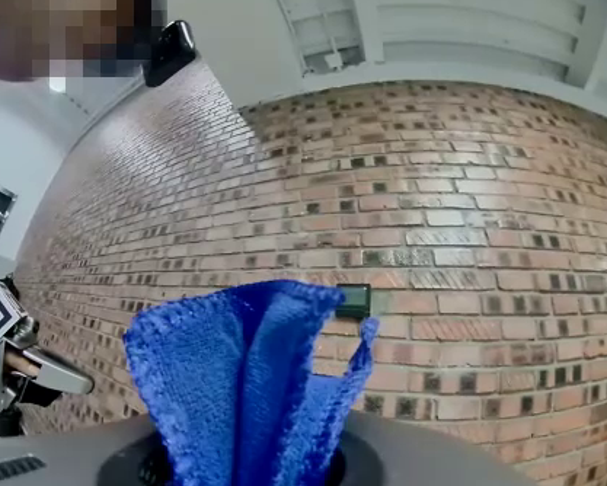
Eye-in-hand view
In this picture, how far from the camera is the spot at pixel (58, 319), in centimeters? 83.0
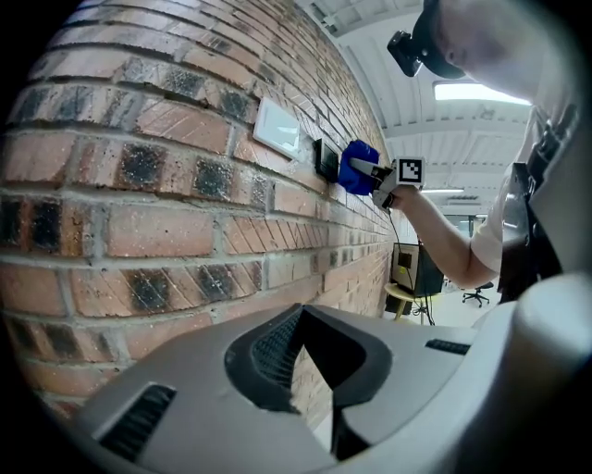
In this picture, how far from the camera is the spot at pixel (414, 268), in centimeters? 103.3
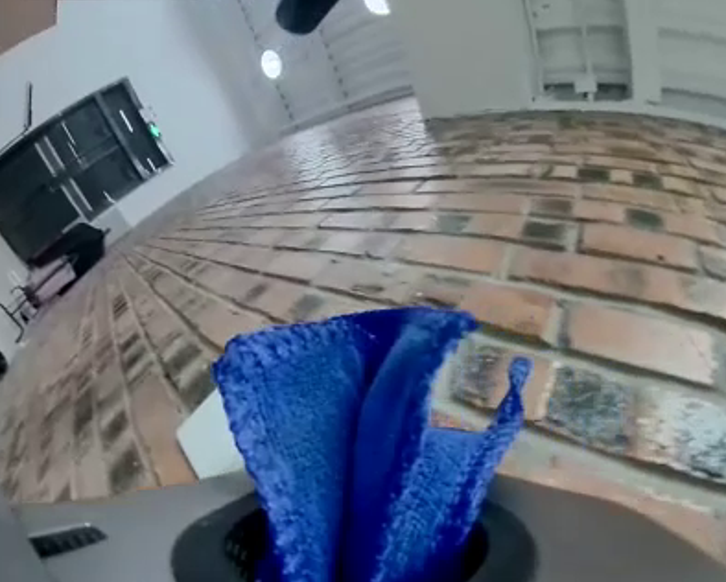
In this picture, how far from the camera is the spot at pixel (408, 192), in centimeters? 44.0
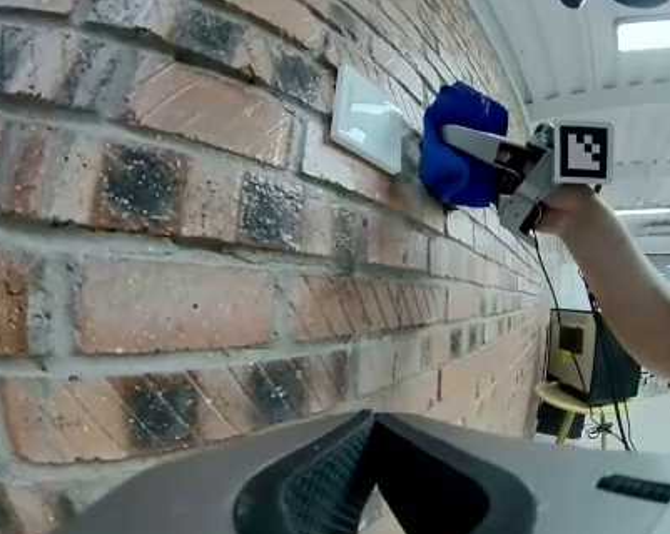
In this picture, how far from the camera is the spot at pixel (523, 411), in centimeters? 98.1
